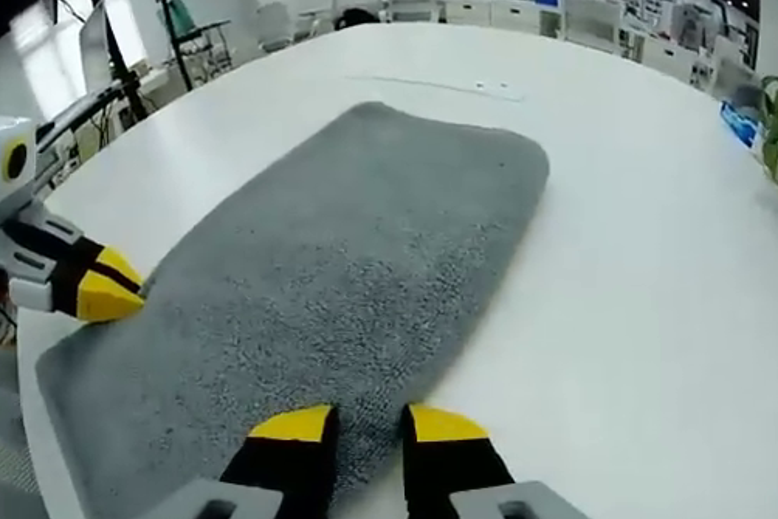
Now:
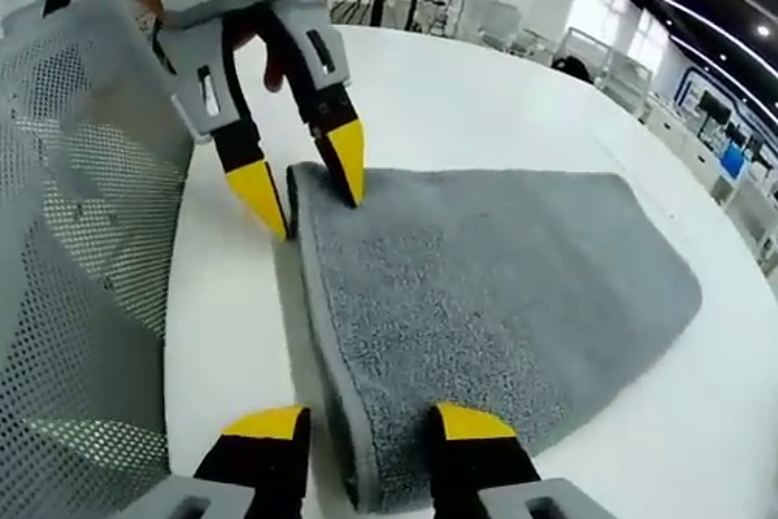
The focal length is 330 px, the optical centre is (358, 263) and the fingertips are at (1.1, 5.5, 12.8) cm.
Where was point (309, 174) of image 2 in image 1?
[52, 356]
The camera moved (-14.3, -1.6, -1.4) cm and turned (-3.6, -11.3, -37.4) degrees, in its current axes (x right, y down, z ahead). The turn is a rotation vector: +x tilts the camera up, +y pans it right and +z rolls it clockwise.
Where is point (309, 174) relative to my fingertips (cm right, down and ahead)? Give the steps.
Match in image 1: (52, 356)
Lens distortion: too large to triangulate
Estimated depth ≈ 19.6 cm
Right of the camera ≈ -3.1 cm
Down from the camera ≈ -5.5 cm
From the fingertips = (right, down, depth) − fingertips = (-3.1, -5.5, 19.6) − (1.1, 5.5, 12.8) = (-4.2, -11.0, 6.8) cm
Between the fingers? no
